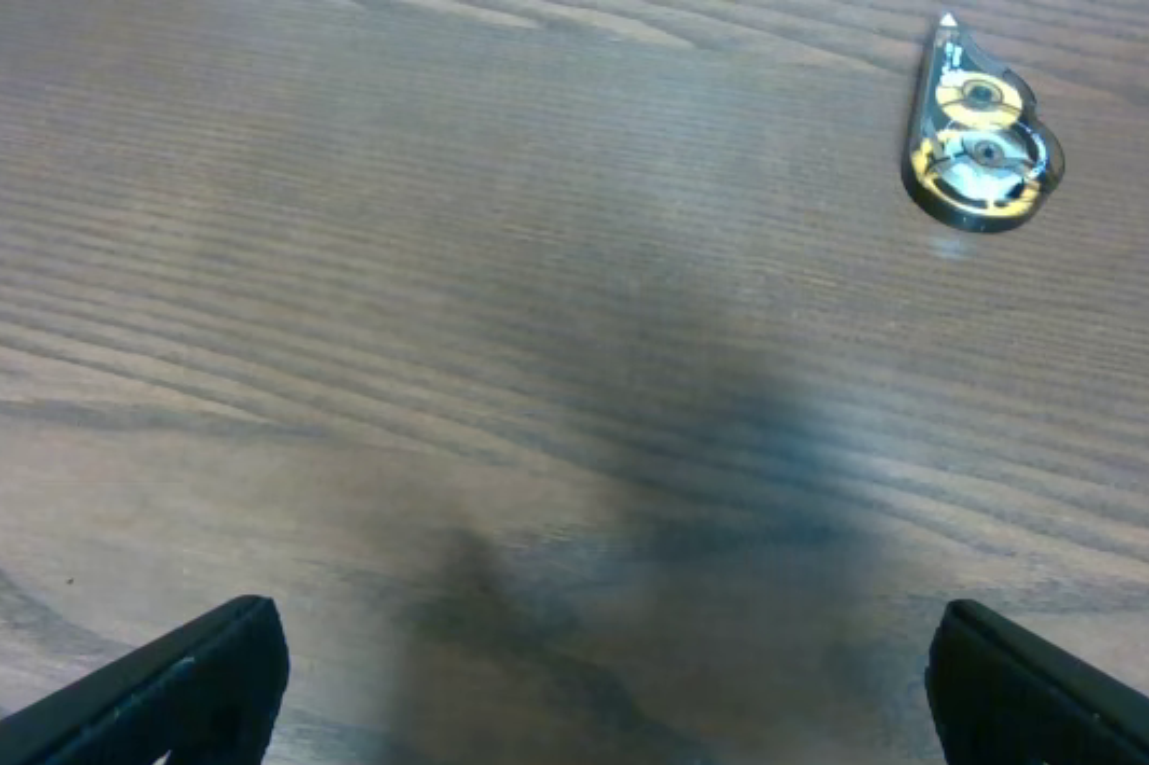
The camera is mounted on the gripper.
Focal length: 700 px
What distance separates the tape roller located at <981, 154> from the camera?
22.5 centimetres.
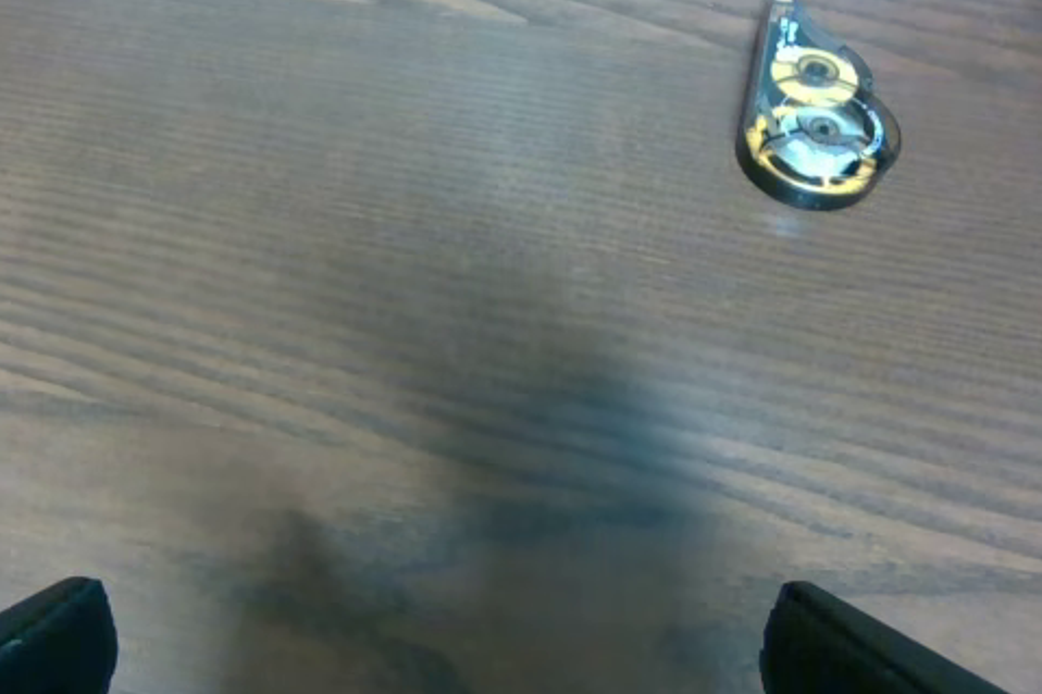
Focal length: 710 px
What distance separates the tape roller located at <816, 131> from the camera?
22.5 centimetres.
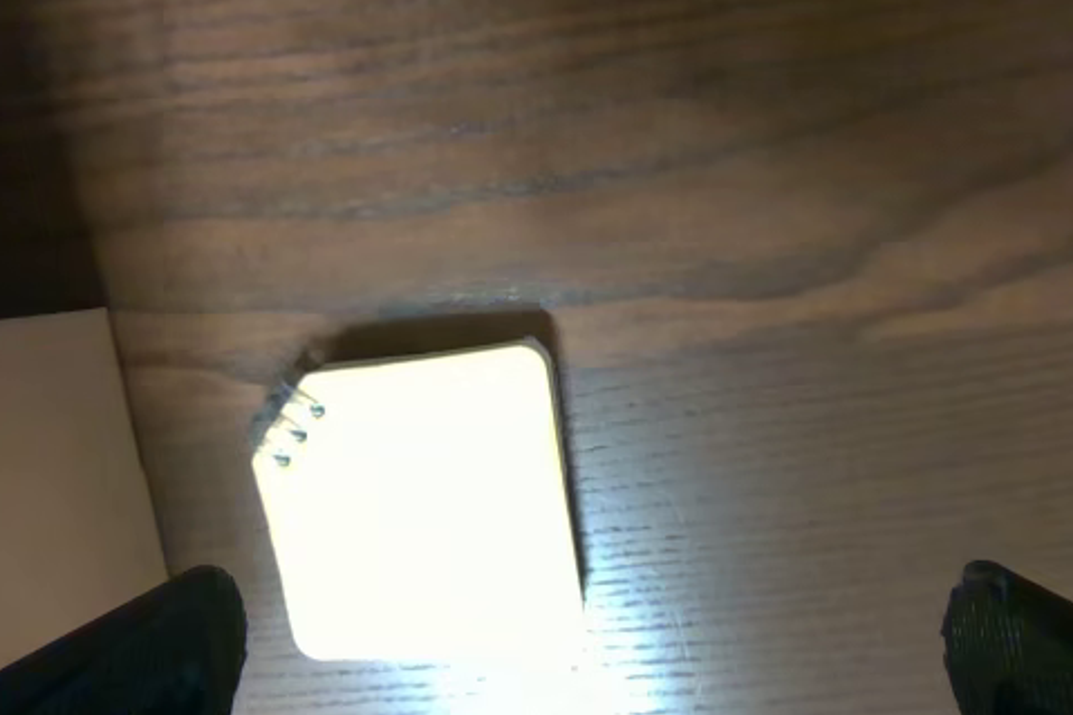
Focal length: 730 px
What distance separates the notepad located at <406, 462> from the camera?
18.4 centimetres.
